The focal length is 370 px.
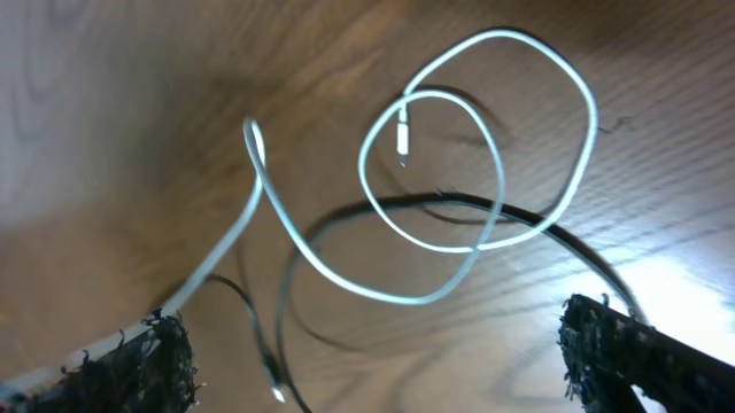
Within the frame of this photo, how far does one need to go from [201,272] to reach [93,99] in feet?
0.673

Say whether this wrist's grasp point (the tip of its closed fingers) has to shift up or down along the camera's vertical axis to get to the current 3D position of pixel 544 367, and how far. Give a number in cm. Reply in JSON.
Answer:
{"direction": "down", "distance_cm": 6.6}

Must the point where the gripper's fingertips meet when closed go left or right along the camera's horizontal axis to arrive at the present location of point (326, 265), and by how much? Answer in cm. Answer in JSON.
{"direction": "left", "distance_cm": 2.9}

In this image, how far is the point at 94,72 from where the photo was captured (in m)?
0.356

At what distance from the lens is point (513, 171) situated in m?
0.201

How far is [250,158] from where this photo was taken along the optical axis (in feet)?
0.957

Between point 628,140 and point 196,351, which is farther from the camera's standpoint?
point 196,351

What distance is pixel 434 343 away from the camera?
262 millimetres

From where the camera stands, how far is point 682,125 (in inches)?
6.33

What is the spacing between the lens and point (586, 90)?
0.569ft

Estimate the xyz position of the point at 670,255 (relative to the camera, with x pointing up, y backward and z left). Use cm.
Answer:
(-2.4, -17.8, -14.8)

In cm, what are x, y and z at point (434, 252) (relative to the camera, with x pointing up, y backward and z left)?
(-3.1, -24.0, -4.5)

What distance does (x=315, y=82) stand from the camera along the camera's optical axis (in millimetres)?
242

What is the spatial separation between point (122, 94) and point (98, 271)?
27.4 centimetres

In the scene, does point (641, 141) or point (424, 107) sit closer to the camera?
point (641, 141)

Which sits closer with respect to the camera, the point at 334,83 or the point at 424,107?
the point at 424,107

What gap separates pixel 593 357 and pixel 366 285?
0.683ft

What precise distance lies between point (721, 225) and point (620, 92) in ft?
0.244

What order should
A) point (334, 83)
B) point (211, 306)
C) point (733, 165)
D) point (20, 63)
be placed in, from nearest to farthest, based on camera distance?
1. point (733, 165)
2. point (334, 83)
3. point (211, 306)
4. point (20, 63)

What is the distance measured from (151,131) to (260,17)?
0.554ft

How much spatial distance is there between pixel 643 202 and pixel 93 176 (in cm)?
50.4

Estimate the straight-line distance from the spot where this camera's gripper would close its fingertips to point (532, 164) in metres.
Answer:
0.145

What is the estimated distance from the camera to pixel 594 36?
166 mm

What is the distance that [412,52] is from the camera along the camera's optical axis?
0.206 meters

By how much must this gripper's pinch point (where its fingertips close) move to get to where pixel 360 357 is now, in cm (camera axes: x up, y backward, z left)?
(-9.0, -20.9, 0.3)

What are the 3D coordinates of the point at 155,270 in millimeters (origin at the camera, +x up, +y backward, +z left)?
(-74, -419, 236)

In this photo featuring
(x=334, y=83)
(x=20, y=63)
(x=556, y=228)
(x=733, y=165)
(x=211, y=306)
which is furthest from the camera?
(x=20, y=63)
